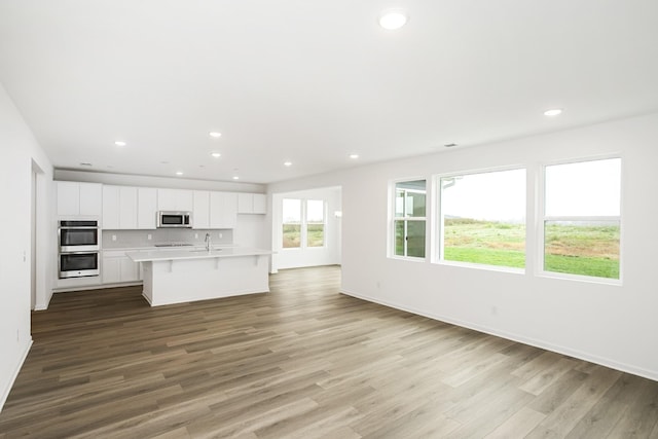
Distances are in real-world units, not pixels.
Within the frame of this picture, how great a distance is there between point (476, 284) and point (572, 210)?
146 centimetres

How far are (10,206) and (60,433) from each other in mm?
1921

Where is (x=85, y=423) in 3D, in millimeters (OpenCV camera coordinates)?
(-1744, 1460, 2500)

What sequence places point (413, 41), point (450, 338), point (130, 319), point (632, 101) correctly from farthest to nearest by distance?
point (130, 319) → point (450, 338) → point (632, 101) → point (413, 41)

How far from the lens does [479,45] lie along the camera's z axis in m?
2.06

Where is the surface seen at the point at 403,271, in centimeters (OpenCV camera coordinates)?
(123, 87, 577)

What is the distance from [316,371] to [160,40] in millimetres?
2984

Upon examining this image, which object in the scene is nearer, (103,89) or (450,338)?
(103,89)

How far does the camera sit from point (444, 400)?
113 inches

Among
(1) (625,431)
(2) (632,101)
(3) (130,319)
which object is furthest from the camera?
(3) (130,319)

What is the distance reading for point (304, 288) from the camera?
7.55m

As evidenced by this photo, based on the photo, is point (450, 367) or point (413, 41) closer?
point (413, 41)

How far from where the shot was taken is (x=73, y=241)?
6.80 metres

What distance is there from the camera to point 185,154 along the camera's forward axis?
5.60m

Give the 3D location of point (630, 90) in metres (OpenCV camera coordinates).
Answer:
(2.36, -1.01, 2.73)

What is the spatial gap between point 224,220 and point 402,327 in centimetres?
575

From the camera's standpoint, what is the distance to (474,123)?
12.1 feet

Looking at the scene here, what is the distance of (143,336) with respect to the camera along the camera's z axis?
172 inches

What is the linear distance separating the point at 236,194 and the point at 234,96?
6.45 metres

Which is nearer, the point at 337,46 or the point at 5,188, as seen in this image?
the point at 337,46

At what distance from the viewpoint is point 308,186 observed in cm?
801

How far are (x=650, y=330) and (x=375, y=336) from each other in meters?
2.73

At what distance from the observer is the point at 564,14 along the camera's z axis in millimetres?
1740
